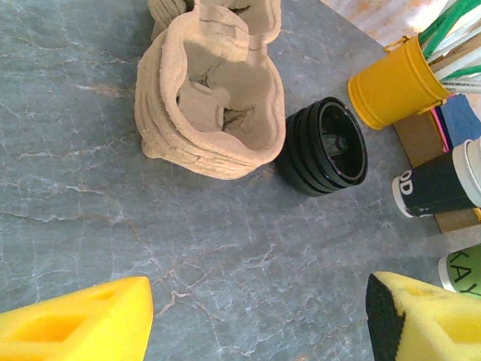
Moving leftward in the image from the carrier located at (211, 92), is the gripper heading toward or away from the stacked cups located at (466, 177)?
away from
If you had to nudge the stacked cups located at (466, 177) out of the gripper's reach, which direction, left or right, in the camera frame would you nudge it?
right
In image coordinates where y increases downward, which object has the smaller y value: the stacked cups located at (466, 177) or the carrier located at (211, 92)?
the carrier
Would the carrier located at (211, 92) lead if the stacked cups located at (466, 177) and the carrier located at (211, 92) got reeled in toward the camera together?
yes
